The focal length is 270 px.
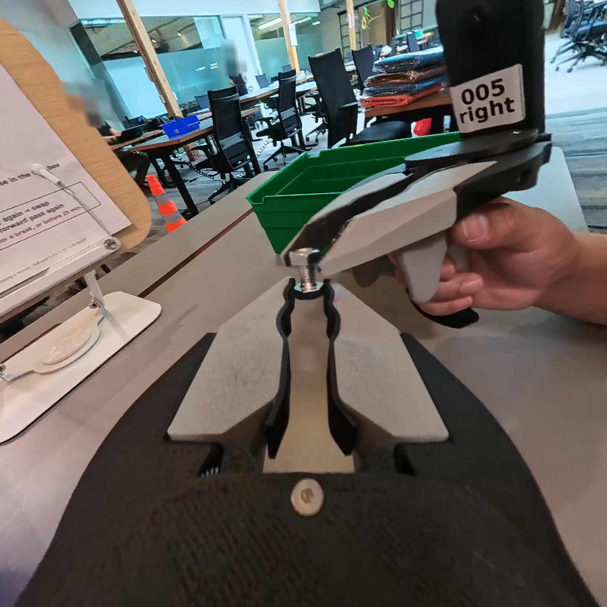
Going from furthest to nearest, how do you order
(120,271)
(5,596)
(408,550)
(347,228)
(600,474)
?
(120,271), (5,596), (600,474), (347,228), (408,550)

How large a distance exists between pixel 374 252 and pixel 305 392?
180 mm

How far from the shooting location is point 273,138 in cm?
362.0

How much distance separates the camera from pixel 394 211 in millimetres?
113

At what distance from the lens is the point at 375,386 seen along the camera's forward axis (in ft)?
0.246

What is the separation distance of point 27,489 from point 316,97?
5058 millimetres

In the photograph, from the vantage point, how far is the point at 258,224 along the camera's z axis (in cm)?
58.5

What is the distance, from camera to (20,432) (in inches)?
11.84

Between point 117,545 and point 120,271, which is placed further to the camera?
point 120,271

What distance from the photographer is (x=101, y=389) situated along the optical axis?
322 mm

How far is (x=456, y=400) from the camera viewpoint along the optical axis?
71 millimetres

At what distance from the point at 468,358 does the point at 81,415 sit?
0.398 metres

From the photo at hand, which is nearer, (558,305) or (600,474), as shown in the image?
(600,474)

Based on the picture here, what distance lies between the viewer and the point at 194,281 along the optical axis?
18.25 inches

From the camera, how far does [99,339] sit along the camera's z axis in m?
0.393

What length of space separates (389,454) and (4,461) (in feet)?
1.324

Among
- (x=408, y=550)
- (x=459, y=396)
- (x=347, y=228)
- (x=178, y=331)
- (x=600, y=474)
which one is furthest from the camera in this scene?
(x=178, y=331)

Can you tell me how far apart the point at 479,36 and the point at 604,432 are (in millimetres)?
256

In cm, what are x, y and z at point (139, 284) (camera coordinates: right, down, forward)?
(-29.3, -3.4, 50.0)

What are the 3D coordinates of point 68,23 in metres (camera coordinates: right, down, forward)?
(-4.069, -4.859, 4.905)

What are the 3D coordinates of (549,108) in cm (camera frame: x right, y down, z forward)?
(292.0, -231.9, 320.2)

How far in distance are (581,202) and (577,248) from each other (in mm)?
2196
